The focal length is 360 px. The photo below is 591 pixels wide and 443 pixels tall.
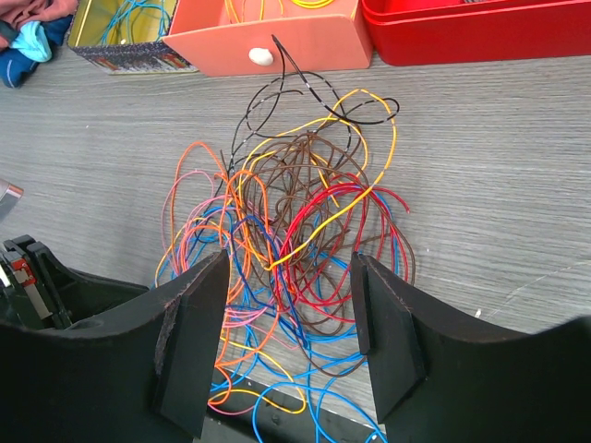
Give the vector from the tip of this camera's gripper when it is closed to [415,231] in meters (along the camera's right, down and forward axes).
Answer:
(0.091, -0.010, 0.120)

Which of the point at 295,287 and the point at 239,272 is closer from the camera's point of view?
the point at 295,287

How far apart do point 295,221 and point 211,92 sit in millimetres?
193

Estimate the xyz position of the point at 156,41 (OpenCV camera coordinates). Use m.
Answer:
(-0.139, -0.177, 0.354)

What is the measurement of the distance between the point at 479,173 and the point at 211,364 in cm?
22.6

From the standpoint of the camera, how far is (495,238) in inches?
9.70

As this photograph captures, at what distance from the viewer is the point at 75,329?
0.071m

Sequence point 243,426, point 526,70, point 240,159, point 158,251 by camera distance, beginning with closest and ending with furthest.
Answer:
point 526,70 < point 243,426 < point 240,159 < point 158,251

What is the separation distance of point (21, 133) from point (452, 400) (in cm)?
65.6

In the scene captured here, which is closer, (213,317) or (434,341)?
(434,341)

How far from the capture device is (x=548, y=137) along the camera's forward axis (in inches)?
9.62

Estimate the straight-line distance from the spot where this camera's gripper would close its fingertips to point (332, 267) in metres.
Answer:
0.144

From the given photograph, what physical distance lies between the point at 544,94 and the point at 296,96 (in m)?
0.196

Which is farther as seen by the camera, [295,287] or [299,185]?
[299,185]

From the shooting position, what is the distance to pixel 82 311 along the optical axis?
0.299 meters

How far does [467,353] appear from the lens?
5.3 cm

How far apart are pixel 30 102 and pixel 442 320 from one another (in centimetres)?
65.8

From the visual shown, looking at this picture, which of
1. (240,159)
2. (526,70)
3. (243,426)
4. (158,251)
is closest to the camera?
(526,70)

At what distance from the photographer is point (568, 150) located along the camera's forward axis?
0.238 m

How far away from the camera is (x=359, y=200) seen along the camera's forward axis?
0.289m

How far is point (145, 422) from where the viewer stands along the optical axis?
0.075 metres

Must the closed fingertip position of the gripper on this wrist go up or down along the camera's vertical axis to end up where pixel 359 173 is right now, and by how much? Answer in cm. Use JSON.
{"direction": "up", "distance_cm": 5.6}

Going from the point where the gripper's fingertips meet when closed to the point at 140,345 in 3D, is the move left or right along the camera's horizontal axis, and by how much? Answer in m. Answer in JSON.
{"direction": "left", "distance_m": 0.027}

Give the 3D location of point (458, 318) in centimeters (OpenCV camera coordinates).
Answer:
(3.7, 2.2, 8.2)

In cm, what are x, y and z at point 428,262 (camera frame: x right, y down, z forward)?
(9.5, 3.0, 26.2)

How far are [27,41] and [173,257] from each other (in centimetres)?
40.8

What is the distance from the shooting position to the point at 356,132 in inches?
11.95
